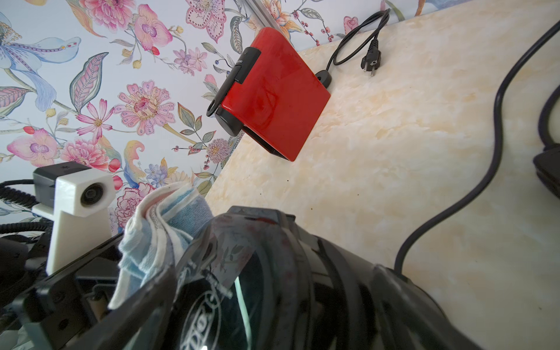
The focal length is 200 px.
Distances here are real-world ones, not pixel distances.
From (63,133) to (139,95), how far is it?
20.7 centimetres

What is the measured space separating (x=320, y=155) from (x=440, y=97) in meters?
0.204

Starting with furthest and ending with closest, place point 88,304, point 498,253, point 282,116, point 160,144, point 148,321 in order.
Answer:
point 160,144 → point 282,116 → point 498,253 → point 88,304 → point 148,321

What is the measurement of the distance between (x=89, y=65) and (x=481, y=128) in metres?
0.813

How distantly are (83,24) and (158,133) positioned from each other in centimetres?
29.2

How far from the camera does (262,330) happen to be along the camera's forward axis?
0.214ft

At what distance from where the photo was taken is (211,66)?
66.5cm

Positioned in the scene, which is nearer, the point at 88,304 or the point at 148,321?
the point at 148,321

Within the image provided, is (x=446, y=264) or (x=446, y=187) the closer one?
(x=446, y=264)

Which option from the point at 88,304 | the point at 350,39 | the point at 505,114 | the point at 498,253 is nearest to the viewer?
the point at 88,304

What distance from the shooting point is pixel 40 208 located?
152 mm

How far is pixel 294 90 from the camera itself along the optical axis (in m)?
0.422

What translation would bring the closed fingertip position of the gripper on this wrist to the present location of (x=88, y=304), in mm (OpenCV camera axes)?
(-148, 51, 60)

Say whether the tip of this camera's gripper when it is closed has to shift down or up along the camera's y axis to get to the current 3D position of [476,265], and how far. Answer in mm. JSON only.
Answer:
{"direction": "down", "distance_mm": 40}

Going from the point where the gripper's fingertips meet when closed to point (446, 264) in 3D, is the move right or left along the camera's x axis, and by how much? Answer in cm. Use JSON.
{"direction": "right", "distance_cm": 18.4}

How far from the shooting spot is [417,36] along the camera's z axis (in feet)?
1.217

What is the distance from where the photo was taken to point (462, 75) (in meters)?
0.283

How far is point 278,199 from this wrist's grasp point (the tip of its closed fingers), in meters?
0.338

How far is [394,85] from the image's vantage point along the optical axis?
35.6 centimetres

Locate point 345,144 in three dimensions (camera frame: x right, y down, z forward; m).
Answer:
(0.137, -0.042, 0.373)

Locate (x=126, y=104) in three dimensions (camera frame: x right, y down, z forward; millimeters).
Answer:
(-430, -172, 573)

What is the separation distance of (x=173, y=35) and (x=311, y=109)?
1.576 feet

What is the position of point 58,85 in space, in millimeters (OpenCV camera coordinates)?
(-543, -192, 492)

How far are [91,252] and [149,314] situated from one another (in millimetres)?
158

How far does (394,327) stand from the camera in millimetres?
82

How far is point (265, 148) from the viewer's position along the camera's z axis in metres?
0.508

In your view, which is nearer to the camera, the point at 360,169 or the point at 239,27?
the point at 360,169
